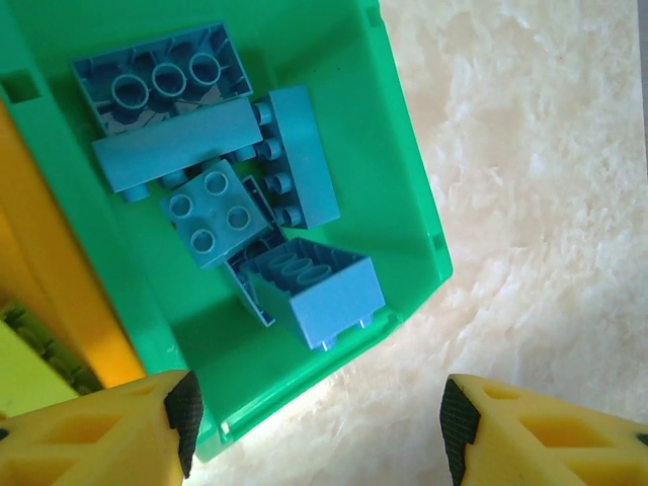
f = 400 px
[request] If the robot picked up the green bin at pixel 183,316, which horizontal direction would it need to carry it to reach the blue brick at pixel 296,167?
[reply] right
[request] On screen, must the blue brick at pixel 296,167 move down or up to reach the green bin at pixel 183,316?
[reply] down
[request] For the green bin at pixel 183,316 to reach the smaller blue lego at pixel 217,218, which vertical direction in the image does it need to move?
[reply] up
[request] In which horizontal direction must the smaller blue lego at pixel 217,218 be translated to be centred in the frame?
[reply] right
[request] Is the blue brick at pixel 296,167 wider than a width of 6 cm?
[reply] no
